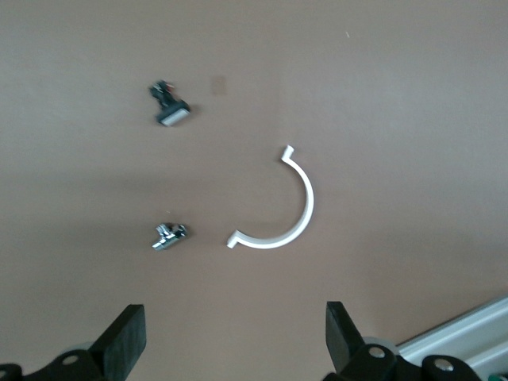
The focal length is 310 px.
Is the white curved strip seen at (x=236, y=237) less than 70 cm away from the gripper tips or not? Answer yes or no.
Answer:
yes
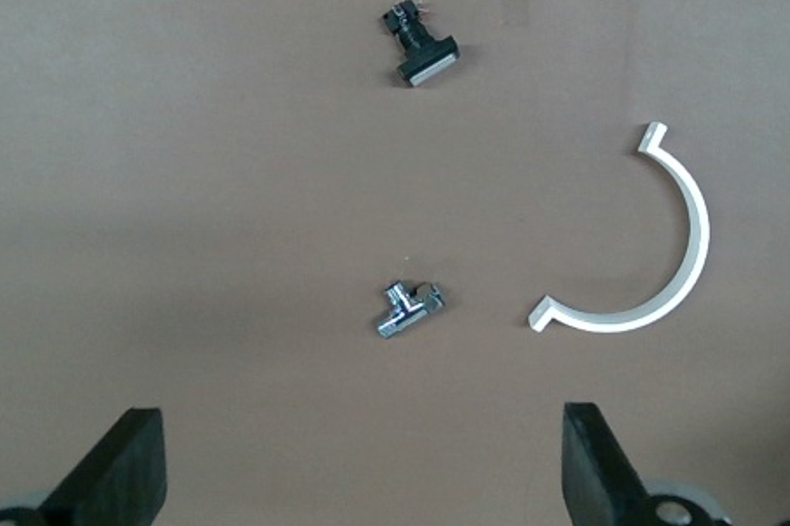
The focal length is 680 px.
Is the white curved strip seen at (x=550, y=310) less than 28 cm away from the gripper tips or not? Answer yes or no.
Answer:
no
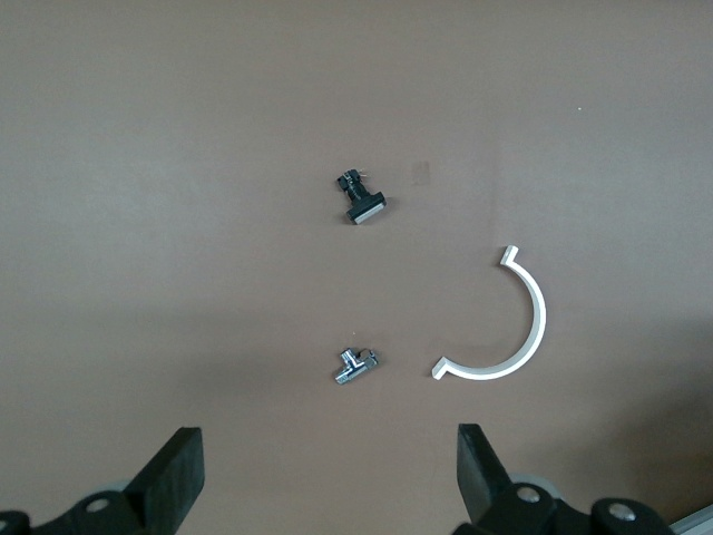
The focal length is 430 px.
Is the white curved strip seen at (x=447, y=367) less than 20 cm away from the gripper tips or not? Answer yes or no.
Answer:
no
